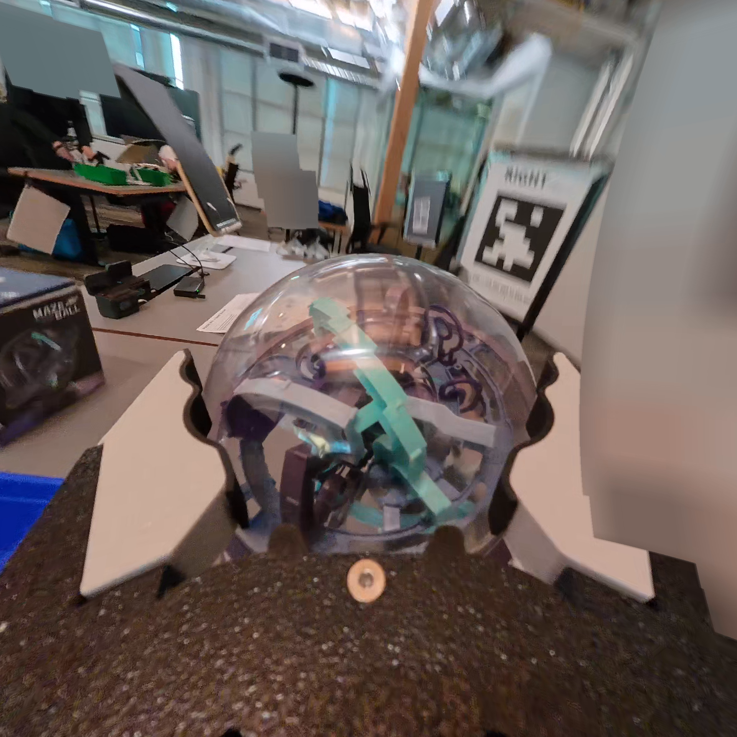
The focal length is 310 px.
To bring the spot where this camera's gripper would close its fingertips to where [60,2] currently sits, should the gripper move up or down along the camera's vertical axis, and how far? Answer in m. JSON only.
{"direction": "up", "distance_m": 5.662}

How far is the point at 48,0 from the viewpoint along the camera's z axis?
15.584 feet

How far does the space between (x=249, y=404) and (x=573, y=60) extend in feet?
14.689

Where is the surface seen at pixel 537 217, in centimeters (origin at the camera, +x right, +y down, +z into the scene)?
(33.2, -29.7, 60.9)

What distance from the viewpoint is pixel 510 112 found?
12.204 feet

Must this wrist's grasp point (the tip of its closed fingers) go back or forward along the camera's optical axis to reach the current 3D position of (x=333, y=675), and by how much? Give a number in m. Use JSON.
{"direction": "back", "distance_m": 0.112}

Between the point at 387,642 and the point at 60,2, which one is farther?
the point at 60,2

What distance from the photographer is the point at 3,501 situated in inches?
10.67

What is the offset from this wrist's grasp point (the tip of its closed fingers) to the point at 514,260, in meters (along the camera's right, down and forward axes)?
(0.313, -0.217, 0.510)

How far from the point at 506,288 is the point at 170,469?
73.9cm

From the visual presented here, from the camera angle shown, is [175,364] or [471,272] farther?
[471,272]

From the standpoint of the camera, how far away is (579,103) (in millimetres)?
3051

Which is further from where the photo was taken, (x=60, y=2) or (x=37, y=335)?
(x=60, y=2)

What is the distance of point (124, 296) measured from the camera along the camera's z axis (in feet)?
2.361

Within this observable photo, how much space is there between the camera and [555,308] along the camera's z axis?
10.593 feet

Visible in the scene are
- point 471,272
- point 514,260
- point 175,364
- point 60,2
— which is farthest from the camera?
point 60,2

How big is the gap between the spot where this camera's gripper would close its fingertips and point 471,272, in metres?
0.680

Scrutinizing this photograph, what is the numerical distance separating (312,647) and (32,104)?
4324 millimetres

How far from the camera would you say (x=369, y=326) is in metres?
0.129

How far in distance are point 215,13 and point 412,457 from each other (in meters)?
7.142

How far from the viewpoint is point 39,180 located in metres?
2.471

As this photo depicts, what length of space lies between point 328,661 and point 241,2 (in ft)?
22.249

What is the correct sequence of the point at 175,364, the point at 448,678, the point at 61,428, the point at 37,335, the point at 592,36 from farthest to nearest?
the point at 592,36
the point at 61,428
the point at 37,335
the point at 175,364
the point at 448,678

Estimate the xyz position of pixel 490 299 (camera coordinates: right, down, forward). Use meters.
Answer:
(0.286, -0.162, 0.724)

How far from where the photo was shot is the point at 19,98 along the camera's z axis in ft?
8.113

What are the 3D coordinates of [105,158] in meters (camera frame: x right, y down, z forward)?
(-2.504, -2.000, 2.942)

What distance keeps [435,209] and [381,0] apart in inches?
161.77
